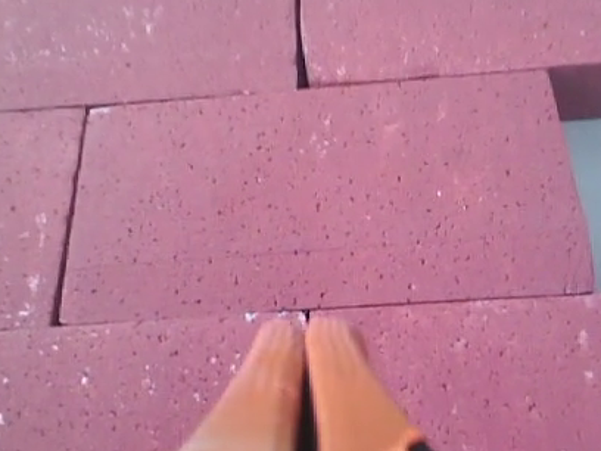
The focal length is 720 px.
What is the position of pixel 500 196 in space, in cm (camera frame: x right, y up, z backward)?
(9.2, 1.3, -33.2)

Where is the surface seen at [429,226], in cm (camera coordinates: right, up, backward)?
(5.9, 0.0, -33.0)

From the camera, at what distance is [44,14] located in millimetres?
414

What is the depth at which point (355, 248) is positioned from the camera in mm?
329

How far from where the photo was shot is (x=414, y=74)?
36.7 cm

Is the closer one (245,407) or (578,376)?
(245,407)

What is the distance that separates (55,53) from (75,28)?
0.064ft

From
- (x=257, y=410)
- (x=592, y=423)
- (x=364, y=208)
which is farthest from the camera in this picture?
(x=364, y=208)

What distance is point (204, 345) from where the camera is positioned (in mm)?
316

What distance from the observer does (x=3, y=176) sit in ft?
1.206

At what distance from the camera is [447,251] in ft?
1.062

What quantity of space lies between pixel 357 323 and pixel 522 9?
0.631ft

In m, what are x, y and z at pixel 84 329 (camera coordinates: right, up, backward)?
(-0.095, -0.045, -0.325)

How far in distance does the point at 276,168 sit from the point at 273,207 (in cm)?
2.1

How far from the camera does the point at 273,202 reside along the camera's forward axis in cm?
34.4

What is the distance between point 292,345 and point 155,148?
274 millimetres

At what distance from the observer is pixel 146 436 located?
0.993 feet

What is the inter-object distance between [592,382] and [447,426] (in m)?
0.061

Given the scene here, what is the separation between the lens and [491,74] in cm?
36.2

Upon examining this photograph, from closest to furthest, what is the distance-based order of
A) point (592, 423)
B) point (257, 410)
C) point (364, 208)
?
point (257, 410) < point (592, 423) < point (364, 208)

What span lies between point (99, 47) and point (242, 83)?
8.7cm

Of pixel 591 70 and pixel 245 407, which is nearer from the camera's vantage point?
pixel 245 407
